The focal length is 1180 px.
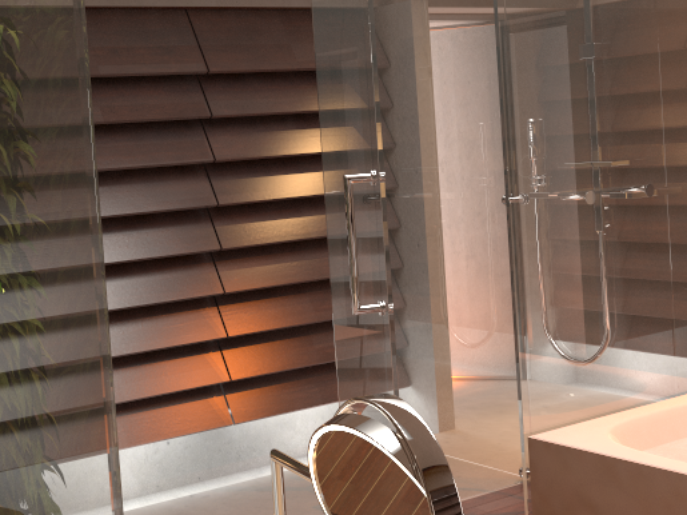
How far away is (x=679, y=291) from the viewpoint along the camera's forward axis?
3869 millimetres

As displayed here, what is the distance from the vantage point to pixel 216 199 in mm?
5039

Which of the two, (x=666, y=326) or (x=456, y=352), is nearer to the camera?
(x=666, y=326)

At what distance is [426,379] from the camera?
4420 mm

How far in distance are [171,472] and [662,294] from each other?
2.35 metres

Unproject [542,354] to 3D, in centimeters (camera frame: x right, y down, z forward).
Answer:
(58, 28, 351)

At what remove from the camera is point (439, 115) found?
441cm

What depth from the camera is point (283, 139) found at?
5248 millimetres

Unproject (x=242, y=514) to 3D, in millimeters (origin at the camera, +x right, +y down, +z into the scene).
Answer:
(-386, 970, 4522)

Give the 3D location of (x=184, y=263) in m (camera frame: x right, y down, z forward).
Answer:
(-0.68, 0.03, 5.02)

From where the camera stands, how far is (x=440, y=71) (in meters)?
4.40

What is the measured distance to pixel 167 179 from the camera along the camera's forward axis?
4.95m

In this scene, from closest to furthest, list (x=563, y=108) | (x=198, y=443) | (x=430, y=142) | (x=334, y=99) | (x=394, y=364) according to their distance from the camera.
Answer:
(x=394, y=364) < (x=563, y=108) < (x=334, y=99) < (x=430, y=142) < (x=198, y=443)

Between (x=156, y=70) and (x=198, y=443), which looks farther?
(x=198, y=443)

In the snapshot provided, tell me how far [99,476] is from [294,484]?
2.80m

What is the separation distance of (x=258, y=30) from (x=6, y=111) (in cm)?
333

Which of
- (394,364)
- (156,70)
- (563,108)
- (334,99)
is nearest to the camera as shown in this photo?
(394,364)

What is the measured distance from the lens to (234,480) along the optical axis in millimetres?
5220

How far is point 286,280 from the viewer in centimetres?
525

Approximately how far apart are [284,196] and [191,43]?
0.79 meters

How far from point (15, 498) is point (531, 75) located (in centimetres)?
203

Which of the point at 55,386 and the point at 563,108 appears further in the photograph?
the point at 563,108

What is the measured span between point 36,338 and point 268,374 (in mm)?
3217
